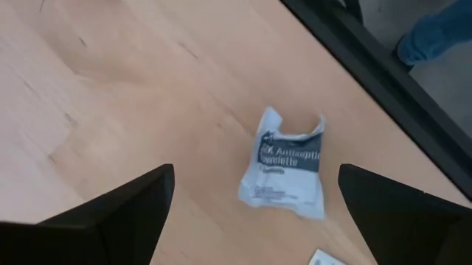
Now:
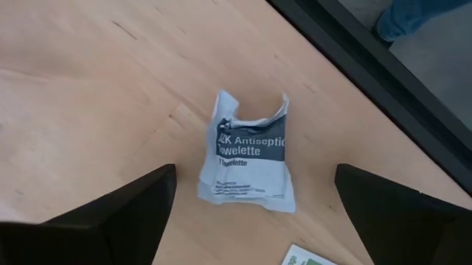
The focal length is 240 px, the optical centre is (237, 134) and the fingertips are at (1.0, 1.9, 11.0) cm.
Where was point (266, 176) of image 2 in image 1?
[300, 185]
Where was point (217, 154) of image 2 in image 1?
[259, 161]
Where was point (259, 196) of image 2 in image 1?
[292, 202]
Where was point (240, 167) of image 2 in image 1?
[278, 175]
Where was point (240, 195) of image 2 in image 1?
[276, 200]
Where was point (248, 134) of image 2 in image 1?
[288, 146]
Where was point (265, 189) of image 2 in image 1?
[298, 196]
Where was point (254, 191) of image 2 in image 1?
[289, 197]
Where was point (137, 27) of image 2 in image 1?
[197, 48]
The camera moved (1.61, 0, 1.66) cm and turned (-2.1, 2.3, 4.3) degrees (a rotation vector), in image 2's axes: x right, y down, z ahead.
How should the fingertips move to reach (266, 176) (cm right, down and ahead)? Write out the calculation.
In image 1: (300, 185)
Lens distortion: small
Corrected for the turn = (300, 185) rotated by (2.1, -2.3, -4.3) degrees = (293, 171)
Disparity in x = 293 - 266 = 27 px
Pixels from centre = 293 - 237 = 56 px
Depth = (focal length * move right - pixels from centre * move ahead) / disparity = (240 * 1.61 - 56 * 1.66) / 27 = (386.4 - 92.96) / 27 = 293.44 / 27 = 10.9 cm
Right of the camera = (x - centre x) * depth / focal length = (266 - 237) * 10.9 / 240 = 1.3 cm
Down from the camera = (y - centre y) * depth / focal length = (176 - 134) * 10.9 / 240 = 1.9 cm
Offset = (right, down, depth) - fingertips = (1.3, 1.9, 10.9) - (1.0, 1.9, 11.0) = (0.3, 0.0, -0.1) cm
Between the fingers? yes
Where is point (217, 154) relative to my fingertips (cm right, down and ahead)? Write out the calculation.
In image 1: (259, 161)
Lens distortion: small
Corrected for the turn = (259, 161) rotated by (2.1, -2.3, -4.3) degrees = (251, 151)
Disparity in x = 251 - 217 = 34 px
Pixels from centre = 251 - 237 = 14 px
Depth = (focal length * move right - pixels from centre * move ahead) / disparity = (240 * 1.61 - 14 * 1.66) / 34 = (386.4 - 23.24) / 34 = 363.16 / 34 = 10.7 cm
Right of the camera = (x - centre x) * depth / focal length = (217 - 237) * 10.7 / 240 = -0.9 cm
Down from the camera = (y - centre y) * depth / focal length = (154 - 134) * 10.7 / 240 = 0.9 cm
Offset = (right, down, depth) - fingertips = (-0.9, 0.9, 10.7) - (1.0, 1.9, 11.0) = (-1.9, -1.0, -0.3) cm
Between the fingers? maybe
